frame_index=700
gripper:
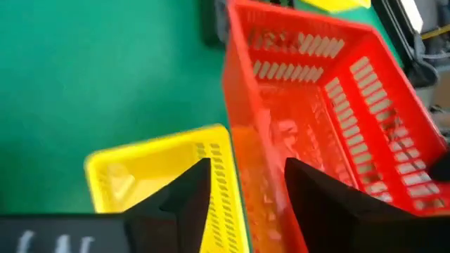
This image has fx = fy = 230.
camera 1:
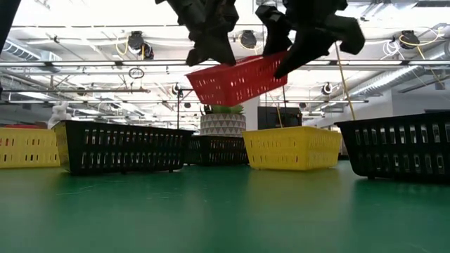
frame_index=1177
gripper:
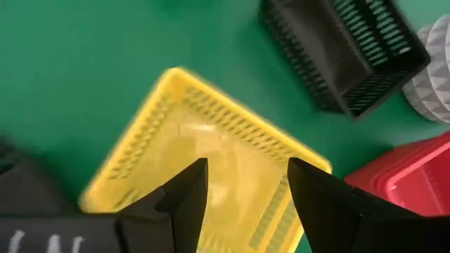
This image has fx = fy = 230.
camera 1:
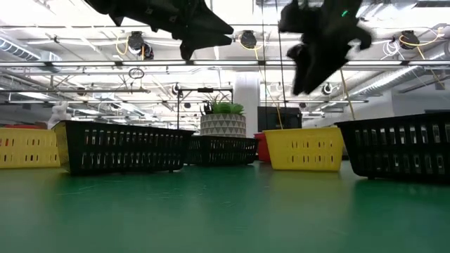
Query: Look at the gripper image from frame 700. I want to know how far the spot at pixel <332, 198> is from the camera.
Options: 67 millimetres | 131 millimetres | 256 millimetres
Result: 67 millimetres
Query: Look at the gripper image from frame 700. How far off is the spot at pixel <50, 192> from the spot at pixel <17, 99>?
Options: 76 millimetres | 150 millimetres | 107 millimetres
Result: 76 millimetres
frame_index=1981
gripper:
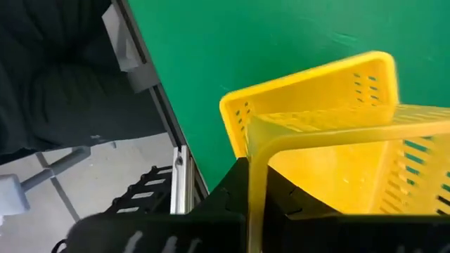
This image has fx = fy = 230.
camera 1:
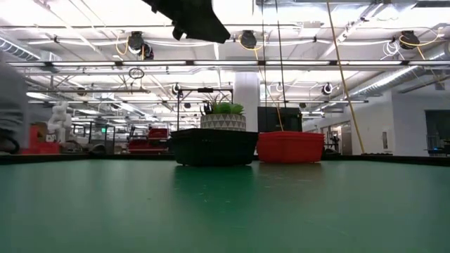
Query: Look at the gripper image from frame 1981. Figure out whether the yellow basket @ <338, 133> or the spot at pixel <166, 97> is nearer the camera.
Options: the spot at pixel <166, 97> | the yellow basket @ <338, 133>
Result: the yellow basket @ <338, 133>
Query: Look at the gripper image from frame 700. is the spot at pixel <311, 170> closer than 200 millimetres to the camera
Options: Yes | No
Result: Yes
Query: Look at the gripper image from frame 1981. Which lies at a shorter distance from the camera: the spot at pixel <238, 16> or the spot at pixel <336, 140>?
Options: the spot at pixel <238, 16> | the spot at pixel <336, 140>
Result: the spot at pixel <336, 140>
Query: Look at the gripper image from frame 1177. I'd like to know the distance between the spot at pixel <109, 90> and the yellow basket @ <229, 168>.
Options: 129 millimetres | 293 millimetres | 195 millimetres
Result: 129 millimetres
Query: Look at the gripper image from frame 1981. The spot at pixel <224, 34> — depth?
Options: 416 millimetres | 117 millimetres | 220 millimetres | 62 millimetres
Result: 220 millimetres
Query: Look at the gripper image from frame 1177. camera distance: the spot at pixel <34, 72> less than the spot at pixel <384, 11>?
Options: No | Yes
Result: Yes
